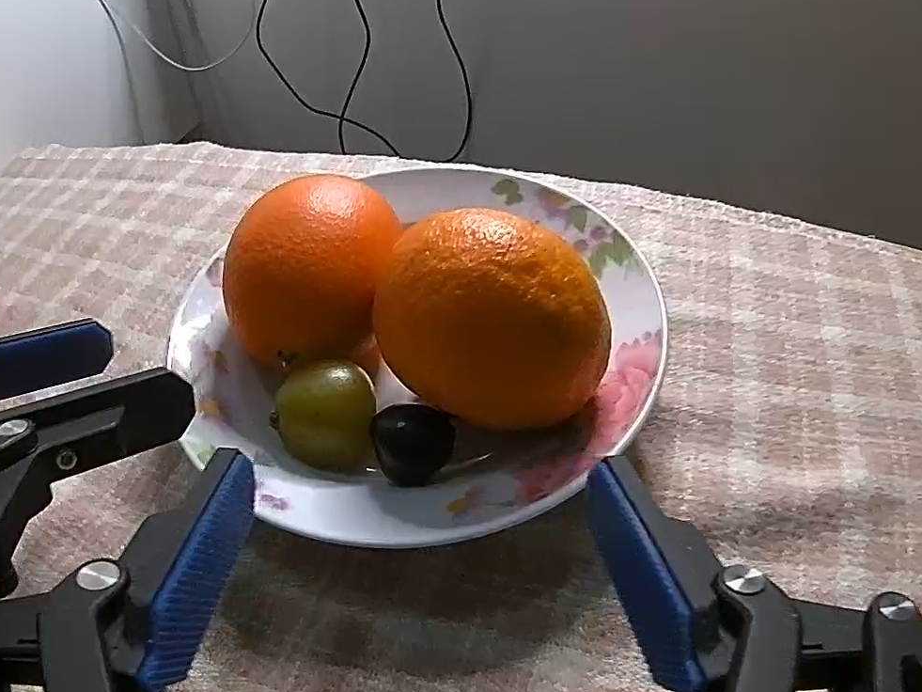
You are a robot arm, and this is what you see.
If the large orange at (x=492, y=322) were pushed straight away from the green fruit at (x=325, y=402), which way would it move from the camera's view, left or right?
Right.
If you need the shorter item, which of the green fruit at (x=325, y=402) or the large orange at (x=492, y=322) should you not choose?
The large orange.
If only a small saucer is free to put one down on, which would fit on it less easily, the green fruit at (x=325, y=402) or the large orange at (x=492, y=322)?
The large orange.
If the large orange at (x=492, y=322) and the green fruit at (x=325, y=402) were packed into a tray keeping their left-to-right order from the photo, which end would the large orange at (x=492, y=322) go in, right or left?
Right.
